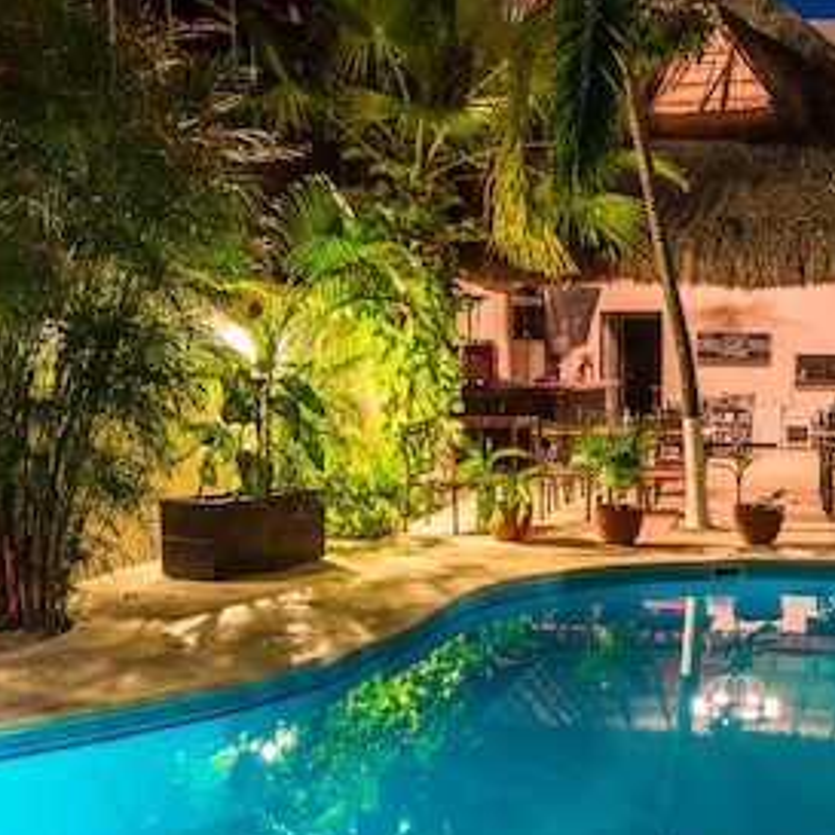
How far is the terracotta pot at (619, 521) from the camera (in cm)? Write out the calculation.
Opposite edges: (593, 520), (644, 520)
Physical size ~ 34.5 cm
Size in the image = 644 - 593 = 51 px
Focal length ~ 1240 px
Distance = focal length * physical size / size in the image = 1240 * 34.5 / 51 = 838.8 cm
